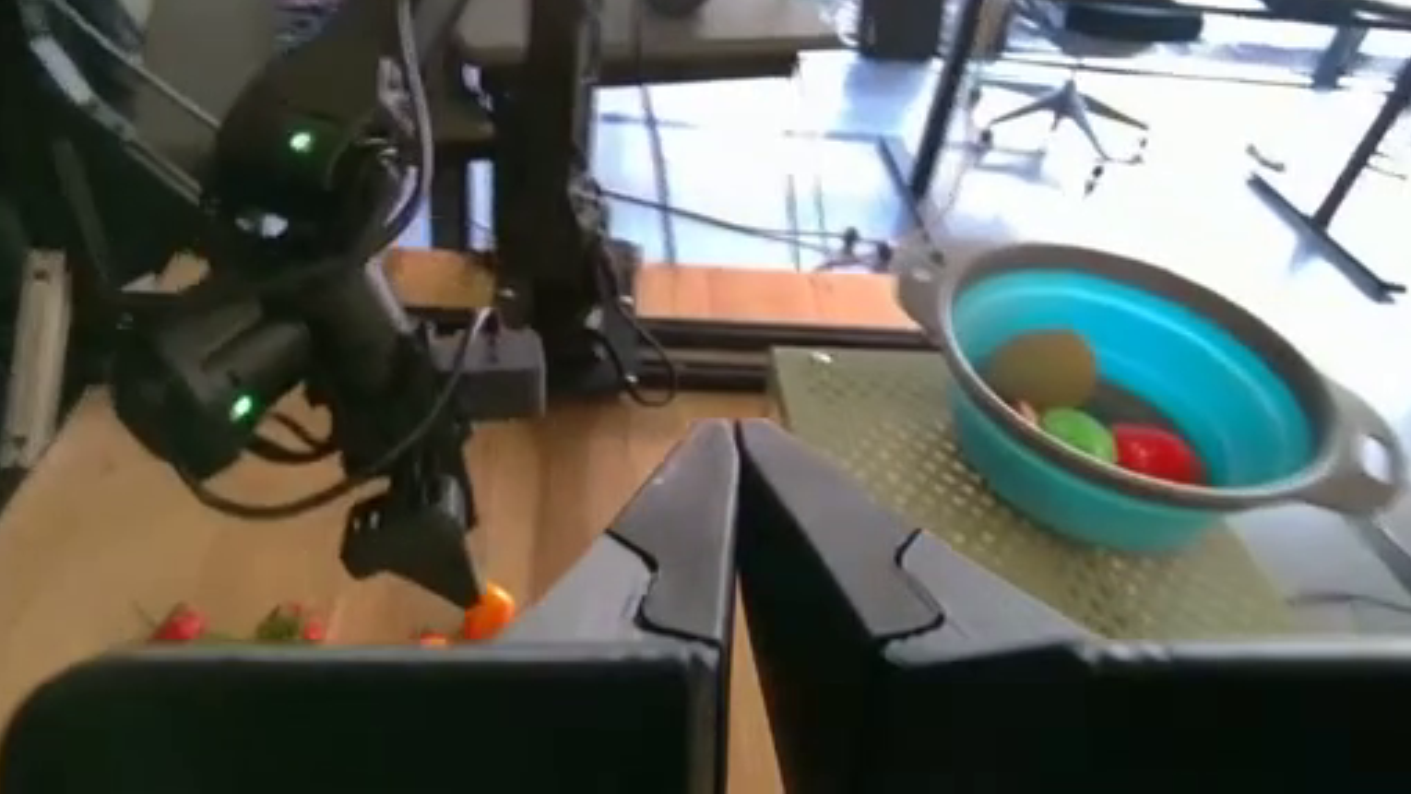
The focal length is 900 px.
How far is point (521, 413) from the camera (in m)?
0.476
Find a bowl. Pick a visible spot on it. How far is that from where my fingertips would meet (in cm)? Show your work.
Where the fingertips would meet: at (746, 448), depth: about 10.9 cm
Bowl: at (1279, 430), depth: about 45.1 cm
Forward = object depth - fingertip depth = 45.1 - 10.9 = 34.2 cm
Right of the fingertips: about 30.5 cm
Down from the fingertips: about 5.0 cm
Distance = sqrt(forward^2 + right^2 + down^2) = sqrt(34.2^2 + 30.5^2 + 5.0^2) = 46.1 cm
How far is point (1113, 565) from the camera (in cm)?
43.9
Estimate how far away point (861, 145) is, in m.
3.113
